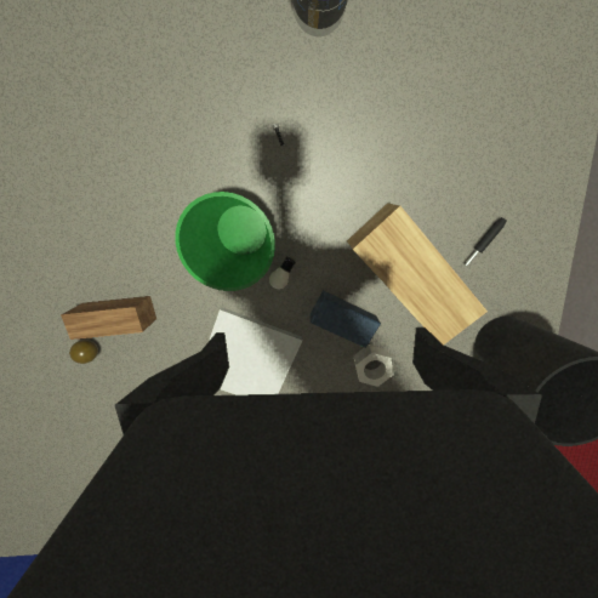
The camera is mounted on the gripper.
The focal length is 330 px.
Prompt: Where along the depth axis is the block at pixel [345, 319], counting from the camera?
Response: around 33.3 cm

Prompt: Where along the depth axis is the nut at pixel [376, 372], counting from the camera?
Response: around 37.3 cm

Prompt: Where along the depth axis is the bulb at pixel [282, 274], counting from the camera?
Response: around 32.6 cm

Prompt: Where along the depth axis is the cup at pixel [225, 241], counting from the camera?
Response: around 32.9 cm

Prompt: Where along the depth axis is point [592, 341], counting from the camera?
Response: around 62.8 cm

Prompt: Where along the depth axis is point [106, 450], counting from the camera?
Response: around 42.4 cm

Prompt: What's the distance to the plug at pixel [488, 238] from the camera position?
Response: around 32.0 cm

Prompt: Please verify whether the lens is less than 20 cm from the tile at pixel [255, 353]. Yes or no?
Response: no

